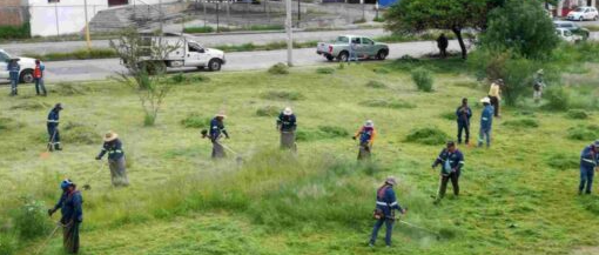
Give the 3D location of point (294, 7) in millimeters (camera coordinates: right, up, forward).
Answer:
(-418, 9608, 63924)

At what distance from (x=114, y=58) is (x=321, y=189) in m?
25.9

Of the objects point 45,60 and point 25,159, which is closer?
point 25,159

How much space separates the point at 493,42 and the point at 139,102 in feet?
49.2

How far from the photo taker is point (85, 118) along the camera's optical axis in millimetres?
24379

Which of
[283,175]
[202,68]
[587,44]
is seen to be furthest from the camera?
[587,44]

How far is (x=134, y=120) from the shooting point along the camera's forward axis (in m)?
24.2

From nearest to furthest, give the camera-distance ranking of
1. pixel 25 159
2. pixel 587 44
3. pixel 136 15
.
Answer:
1. pixel 25 159
2. pixel 587 44
3. pixel 136 15

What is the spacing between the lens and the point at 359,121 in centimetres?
2417

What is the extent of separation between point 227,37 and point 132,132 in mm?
26372

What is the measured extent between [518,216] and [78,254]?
26.3 ft

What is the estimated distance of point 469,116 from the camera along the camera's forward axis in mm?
20470

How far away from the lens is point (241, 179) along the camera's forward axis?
1628 cm

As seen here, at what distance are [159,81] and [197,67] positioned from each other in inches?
300

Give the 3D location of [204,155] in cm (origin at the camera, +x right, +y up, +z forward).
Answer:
(-232, -69, 1972)

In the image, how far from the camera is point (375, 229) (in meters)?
13.3

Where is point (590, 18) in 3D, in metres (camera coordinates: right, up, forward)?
(22.69, 8.53, 62.19)

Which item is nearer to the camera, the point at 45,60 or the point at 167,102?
the point at 167,102

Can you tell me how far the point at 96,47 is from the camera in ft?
139

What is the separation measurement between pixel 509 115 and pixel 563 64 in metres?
12.6

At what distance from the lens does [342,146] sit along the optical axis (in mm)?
20701

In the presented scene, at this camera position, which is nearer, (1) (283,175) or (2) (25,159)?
(1) (283,175)

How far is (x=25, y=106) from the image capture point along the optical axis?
1026 inches
